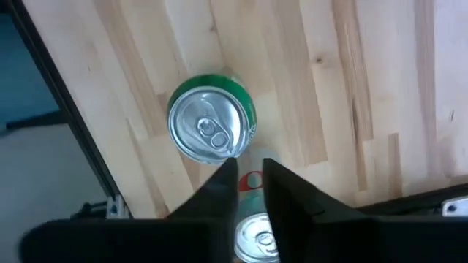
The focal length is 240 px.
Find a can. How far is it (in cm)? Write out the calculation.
Pixel: (212, 116)
Opposite edges: (212, 74), (212, 164)
Span in pixels = 164 - 74 = 90 px
Actual span ≈ 6.1 cm
Distance = focal length × actual span / span in pixels = 240 × 6.1 / 90 = 16.3 cm
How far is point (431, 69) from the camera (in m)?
0.257
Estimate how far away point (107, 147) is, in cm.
29.9
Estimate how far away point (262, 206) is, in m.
0.186
